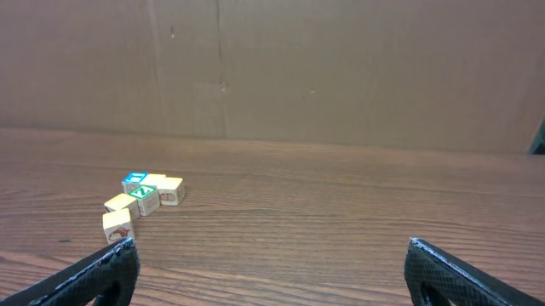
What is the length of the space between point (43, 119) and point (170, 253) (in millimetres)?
630

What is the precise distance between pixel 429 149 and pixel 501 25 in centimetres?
25.4

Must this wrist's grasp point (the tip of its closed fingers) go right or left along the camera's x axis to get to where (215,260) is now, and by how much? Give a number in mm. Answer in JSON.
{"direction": "left", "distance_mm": 63}

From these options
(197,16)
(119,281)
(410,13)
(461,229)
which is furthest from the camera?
(197,16)

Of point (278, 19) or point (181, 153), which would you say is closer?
point (278, 19)

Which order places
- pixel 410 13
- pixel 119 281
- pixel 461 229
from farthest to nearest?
pixel 410 13 > pixel 461 229 > pixel 119 281

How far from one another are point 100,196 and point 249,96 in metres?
0.338

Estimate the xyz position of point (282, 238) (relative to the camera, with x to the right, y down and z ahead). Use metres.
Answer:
(0.016, 0.111, 0.354)

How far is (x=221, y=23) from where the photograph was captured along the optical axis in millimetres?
544

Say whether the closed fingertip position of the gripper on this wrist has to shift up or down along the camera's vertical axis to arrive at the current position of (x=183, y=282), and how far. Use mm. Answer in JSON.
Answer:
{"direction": "down", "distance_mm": 105}

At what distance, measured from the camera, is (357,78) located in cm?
55.7

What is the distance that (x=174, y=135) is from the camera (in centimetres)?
66.2

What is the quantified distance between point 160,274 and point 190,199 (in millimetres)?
141

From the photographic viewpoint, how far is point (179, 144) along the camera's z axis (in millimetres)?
617

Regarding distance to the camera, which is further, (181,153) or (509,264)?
(181,153)

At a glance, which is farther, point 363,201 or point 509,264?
point 363,201

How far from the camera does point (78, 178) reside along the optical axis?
0.482 m

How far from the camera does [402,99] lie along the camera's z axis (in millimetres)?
564

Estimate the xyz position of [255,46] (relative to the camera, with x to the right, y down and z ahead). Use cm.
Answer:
(-2.9, -21.3, 55.4)

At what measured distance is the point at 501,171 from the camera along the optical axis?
51.3cm

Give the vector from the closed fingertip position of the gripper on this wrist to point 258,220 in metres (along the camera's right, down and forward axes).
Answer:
(-0.016, 0.061, 0.290)

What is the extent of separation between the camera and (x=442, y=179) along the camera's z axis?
48.3cm

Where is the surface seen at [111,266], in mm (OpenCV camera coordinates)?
(-46, 33, 79)

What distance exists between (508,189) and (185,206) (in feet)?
1.730

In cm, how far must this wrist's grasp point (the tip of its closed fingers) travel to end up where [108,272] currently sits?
4.9

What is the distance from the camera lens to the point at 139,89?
626mm

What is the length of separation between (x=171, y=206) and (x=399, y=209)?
1.115ft
